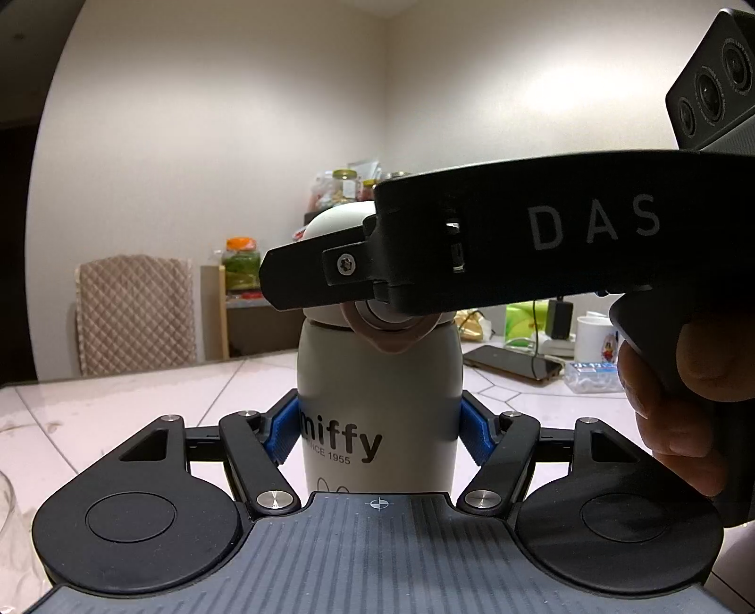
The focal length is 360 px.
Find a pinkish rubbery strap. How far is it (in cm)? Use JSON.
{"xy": [391, 335], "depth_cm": 10.2}
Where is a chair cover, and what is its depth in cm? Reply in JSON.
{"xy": [137, 311], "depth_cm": 95.9}
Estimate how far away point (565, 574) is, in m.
0.039
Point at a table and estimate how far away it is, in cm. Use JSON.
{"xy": [118, 425], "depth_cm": 30.0}
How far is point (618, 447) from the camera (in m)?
0.073
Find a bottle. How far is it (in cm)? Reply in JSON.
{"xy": [377, 402], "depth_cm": 10.7}
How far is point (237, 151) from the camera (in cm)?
121.6
